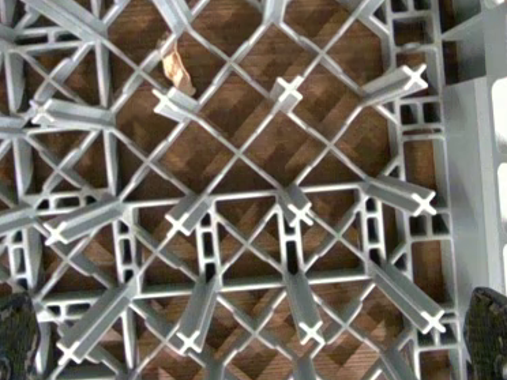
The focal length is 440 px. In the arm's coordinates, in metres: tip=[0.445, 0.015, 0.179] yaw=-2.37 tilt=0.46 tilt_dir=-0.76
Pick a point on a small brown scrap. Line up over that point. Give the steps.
Small brown scrap: at (175, 67)
Going straight down, the gripper lands at: (258, 214)
Gap right in the image ≈ -0.053 m
Gap up in the image ≈ 0.090 m
Image right, in the arm's axes = (cos(yaw), sin(yaw)) = (cos(-2.37), sin(-2.37)) = (-0.717, -0.697)
Image up, in the arm's axes = (-sin(yaw), cos(yaw)) = (0.697, -0.717)
Move = gap right × image right + gap up × image up = -0.053 × (-0.717, -0.697) + 0.090 × (0.697, -0.717) = (0.101, -0.028) m
New position = tip + move = (0.445, 0.015) + (0.101, -0.028) = (0.546, -0.013) m
Distance to move = √(0.101² + (-0.028)²) = 0.105 m
Already lined up (within 0.02 m)? 0.105 ≥ 0.02, so no
